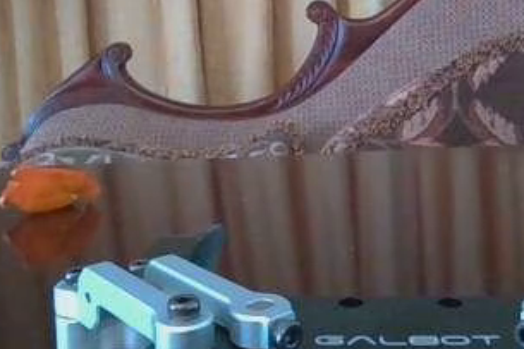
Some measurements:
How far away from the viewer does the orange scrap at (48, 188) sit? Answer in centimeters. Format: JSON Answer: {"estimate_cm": 45.4}
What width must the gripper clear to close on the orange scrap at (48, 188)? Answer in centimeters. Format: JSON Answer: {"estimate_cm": 3.2}
